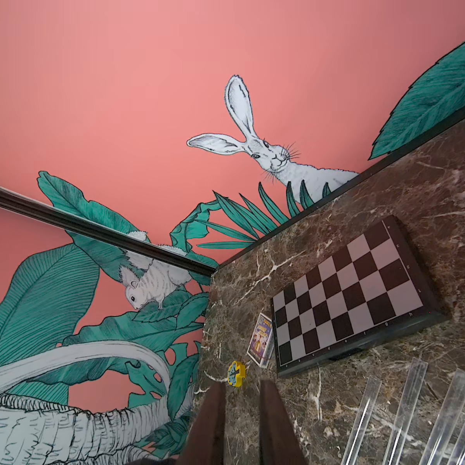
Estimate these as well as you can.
* **breadth of the chessboard at pixel column 362, row 301:** 14.2 centimeters.
* **point-to-point distance the chessboard at pixel column 362, row 301–the test tube at pixel column 373, row 383:** 10.0 centimeters.
